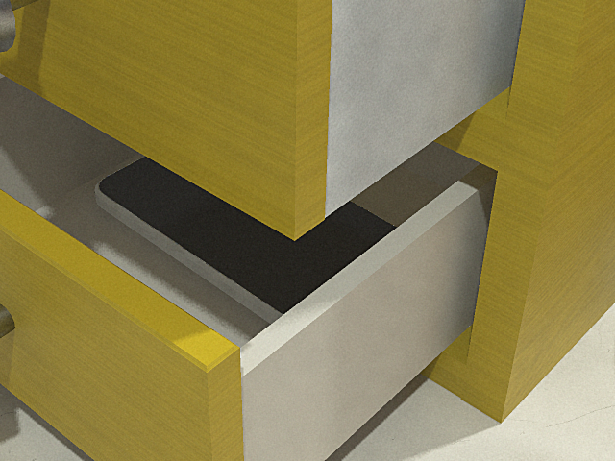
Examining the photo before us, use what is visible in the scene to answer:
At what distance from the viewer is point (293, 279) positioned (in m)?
0.399

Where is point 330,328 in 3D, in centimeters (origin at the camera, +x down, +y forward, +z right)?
(2.9, 30.6, 0.7)

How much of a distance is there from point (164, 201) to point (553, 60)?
0.197 m

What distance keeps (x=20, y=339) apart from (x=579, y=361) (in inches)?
8.41

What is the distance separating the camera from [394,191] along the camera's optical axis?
0.457 m

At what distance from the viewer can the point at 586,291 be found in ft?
1.293

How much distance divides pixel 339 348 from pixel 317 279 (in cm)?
8.3

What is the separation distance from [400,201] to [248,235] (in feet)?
0.243

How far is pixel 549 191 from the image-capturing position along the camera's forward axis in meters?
0.316

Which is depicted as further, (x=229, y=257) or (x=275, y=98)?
(x=229, y=257)

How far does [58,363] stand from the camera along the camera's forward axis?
32.2 centimetres

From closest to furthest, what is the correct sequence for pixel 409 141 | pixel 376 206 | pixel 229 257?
pixel 409 141 → pixel 229 257 → pixel 376 206

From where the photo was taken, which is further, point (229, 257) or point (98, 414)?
point (229, 257)

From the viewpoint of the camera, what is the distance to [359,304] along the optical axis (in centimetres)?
31.5

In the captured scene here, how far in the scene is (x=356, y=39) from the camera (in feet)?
0.824

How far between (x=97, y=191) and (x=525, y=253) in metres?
0.194

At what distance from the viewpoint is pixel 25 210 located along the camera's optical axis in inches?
12.14

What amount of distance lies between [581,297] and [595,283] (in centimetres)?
1.0

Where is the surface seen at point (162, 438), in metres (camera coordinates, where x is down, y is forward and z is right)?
(0.060, 0.296, -0.041)

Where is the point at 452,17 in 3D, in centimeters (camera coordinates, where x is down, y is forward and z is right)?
(-5.8, 28.3, 3.9)

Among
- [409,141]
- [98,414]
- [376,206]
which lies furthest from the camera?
[376,206]

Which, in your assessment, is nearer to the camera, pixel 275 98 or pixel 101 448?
pixel 275 98

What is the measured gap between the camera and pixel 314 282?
1.302 feet
